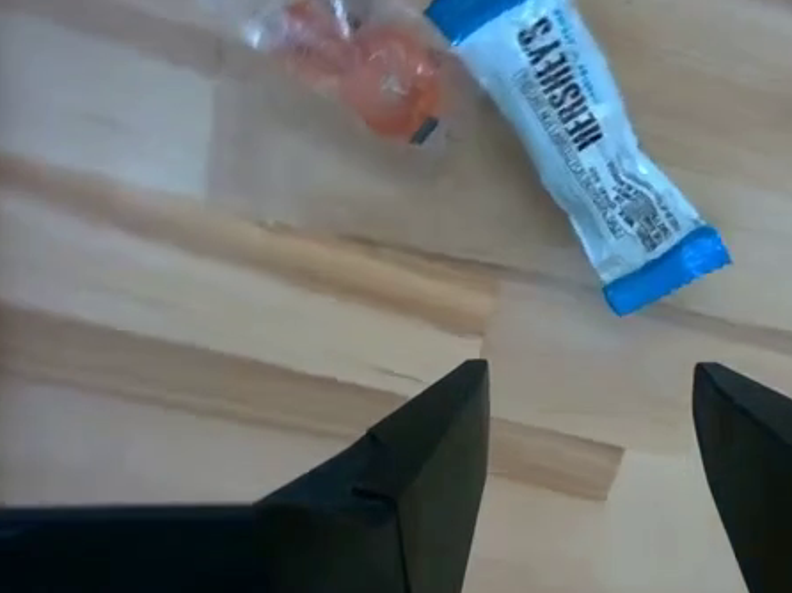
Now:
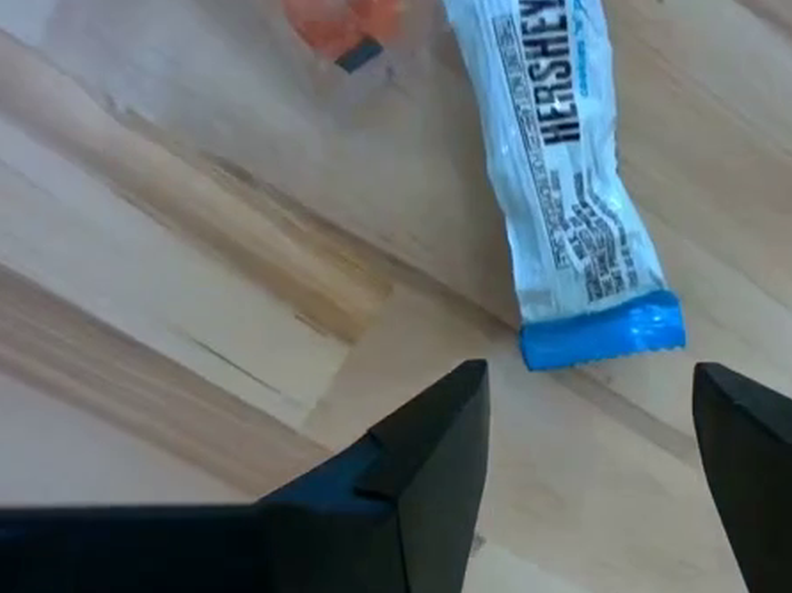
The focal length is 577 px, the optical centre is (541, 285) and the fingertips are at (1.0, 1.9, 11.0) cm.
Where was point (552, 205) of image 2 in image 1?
[598, 194]
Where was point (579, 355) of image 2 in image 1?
[653, 294]
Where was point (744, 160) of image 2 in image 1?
[736, 100]
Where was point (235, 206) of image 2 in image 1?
[368, 265]
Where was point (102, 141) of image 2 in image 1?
[263, 250]
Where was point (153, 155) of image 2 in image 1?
[301, 248]
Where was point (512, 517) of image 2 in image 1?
[641, 428]
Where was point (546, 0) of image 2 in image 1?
[545, 47]
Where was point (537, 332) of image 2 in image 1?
[616, 287]
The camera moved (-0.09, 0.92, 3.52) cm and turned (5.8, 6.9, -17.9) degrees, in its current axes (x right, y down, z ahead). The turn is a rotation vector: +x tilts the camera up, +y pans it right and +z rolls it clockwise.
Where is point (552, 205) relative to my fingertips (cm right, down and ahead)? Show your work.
In image 1: (598, 194)
Lens distortion: small
Without the rotation = (598, 194) rotated by (-5.8, -6.9, 17.9) degrees = (545, 263)
Parallax in y = 263 - 205 = 58 px
Pixels from centre = 263 - 285 = -22 px
Depth = (focal length * move down - pixels from centre * move ahead) / parallax = (577 * 0.92 - (-22) * 3.52) / 58 = (530.84 - (-77.44)) / 58 = 608.28 / 58 = 10.5 cm
Right of the camera = (x - centre x) * depth / focal length = (552 - 541) * 10.5 / 577 = 0.2 cm
Down from the camera = (y - centre y) * depth / focal length = (205 - 285) * 10.5 / 577 = -1.5 cm
From the fingertips = (right, down, depth) - fingertips = (0.2, -1.5, 10.5) - (1.0, 1.9, 11.0) = (-0.8, -3.4, -0.5) cm
Is that point where the fingertips would close? no
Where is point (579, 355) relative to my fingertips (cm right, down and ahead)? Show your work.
In image 1: (653, 294)
Lens distortion: small
Without the rotation = (653, 294) rotated by (-5.8, -6.9, 17.9) degrees = (567, 374)
Parallax in y = 374 - 355 = 19 px
Pixels from centre = 374 - 285 = 89 px
Depth = (focal length * move down - pixels from centre * move ahead) / parallax = (577 * 0.92 - 89 * 3.52) / 19 = (530.84 - 313.28) / 19 = 217.56 / 19 = 11.5 cm
Right of the camera = (x - centre x) * depth / focal length = (579 - 541) * 11.5 / 577 = 0.8 cm
Down from the camera = (y - centre y) * depth / focal length = (355 - 285) * 11.5 / 577 = 1.4 cm
From the fingertips = (right, down, depth) - fingertips = (0.8, 1.4, 11.5) - (1.0, 1.9, 11.0) = (-0.2, -0.5, 0.5) cm
Is that point where the fingertips would close? maybe
